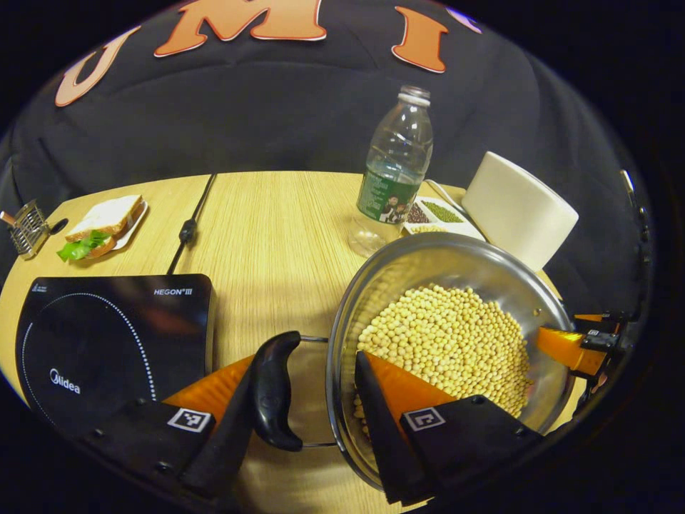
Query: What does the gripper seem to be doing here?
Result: It seems to be gripping or reaching for the metal pot of beans, perhaps to move it during a cooking task.
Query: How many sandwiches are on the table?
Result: There is one sandwich on the table.
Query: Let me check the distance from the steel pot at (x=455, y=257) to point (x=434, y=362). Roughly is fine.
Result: around 11cm
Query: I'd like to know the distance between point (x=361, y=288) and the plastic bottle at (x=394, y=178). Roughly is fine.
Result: around 13cm
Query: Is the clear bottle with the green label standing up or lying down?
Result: The bottle is standing upright.
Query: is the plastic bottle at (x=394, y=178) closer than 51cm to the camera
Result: yes
